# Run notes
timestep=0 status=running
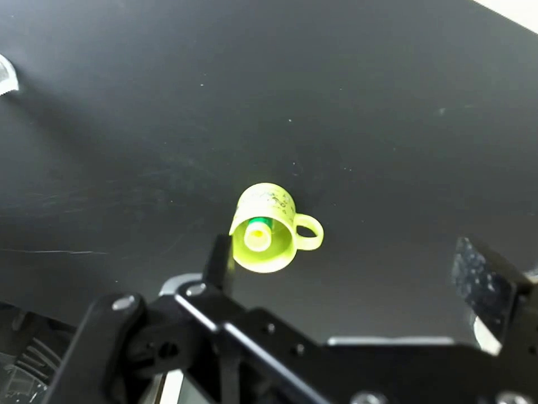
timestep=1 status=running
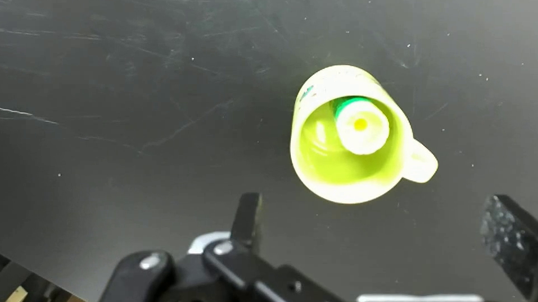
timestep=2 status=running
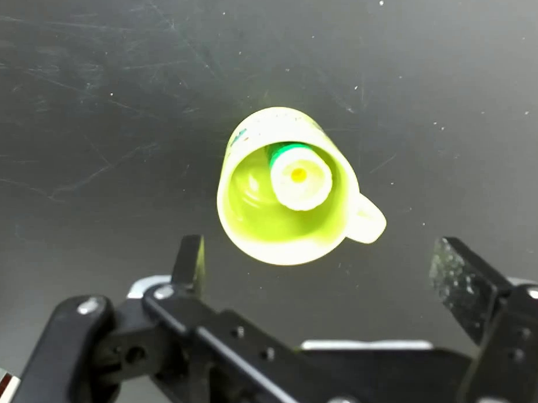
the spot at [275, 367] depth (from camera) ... 8 centimeters
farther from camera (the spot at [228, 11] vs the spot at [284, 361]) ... The spot at [228, 11]
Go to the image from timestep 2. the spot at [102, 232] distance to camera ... 37 centimeters
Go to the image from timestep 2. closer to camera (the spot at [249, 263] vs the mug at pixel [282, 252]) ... The mug at pixel [282, 252]
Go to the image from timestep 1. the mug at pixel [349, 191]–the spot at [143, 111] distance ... 21 centimeters
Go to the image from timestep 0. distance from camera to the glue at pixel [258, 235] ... 49 centimeters
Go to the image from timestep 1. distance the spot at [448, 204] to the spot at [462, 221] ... 3 centimeters
